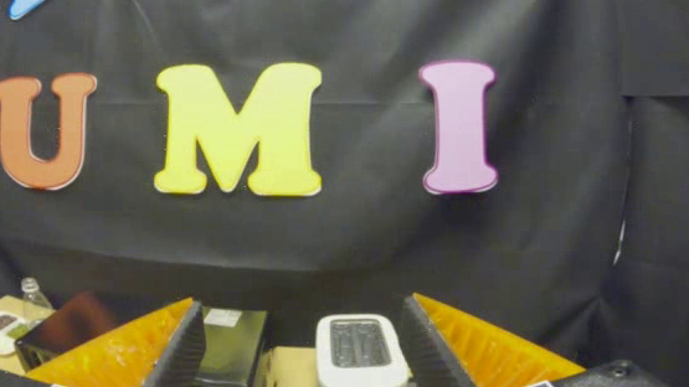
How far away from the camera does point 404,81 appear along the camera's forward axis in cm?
77.4

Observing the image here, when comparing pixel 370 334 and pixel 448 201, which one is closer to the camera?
pixel 370 334

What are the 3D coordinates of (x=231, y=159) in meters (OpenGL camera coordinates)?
(-0.228, 0.076, -0.786)

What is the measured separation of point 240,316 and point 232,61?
1.844 ft

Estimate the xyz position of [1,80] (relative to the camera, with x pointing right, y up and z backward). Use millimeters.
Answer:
(-841, 297, -680)

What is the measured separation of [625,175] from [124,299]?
3.609 ft

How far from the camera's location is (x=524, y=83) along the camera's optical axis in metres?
0.77

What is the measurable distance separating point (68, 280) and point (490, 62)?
1122 millimetres

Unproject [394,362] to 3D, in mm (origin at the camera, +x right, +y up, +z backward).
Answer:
(75, -264, -504)

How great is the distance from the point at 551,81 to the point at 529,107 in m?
0.09

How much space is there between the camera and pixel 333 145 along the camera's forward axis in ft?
2.60

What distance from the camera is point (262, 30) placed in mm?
749

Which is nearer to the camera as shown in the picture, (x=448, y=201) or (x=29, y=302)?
(x=29, y=302)

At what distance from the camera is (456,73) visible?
76.3 cm

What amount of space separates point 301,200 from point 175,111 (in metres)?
0.34

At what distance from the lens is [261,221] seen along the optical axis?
80.3cm

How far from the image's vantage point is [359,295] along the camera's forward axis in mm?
836

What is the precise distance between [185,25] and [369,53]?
0.40 metres

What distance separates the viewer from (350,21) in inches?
29.66

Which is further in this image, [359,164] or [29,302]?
[359,164]

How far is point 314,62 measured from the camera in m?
0.77
